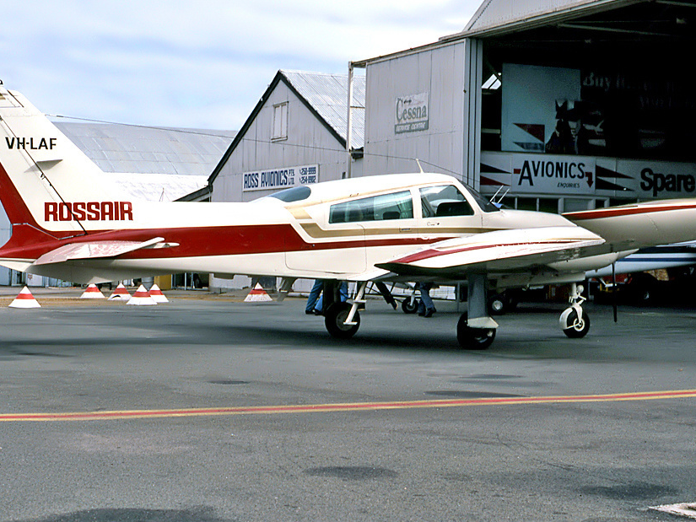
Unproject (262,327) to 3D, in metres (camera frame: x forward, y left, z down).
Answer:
(18.13, 1.67, 1.30)

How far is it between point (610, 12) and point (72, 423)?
21.6 m

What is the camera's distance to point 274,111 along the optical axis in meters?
37.8

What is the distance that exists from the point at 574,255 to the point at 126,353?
672 centimetres

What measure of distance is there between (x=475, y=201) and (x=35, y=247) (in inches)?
259

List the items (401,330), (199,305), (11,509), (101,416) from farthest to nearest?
(199,305)
(401,330)
(101,416)
(11,509)

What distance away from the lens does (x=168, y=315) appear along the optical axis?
2130 centimetres

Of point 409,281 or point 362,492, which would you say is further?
point 409,281

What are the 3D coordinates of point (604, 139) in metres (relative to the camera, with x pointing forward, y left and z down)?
(31.03, -8.67, -4.11)

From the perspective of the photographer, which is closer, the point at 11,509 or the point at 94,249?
the point at 11,509

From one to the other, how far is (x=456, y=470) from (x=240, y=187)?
34.8 metres

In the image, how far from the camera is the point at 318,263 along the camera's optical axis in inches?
551

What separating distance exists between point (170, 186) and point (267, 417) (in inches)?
1714

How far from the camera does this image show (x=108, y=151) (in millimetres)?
52027

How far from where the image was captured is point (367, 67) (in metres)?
30.7

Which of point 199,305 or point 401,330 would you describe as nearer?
point 401,330

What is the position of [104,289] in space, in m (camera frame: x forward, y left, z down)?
(42.76, 11.23, 1.32)

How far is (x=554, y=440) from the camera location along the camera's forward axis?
22.5 ft

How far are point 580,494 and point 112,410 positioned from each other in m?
4.36

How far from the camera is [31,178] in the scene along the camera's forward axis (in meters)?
12.8

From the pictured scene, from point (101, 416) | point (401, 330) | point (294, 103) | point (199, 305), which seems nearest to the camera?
point (101, 416)

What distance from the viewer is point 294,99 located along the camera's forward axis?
119 feet

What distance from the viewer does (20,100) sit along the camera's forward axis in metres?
12.8
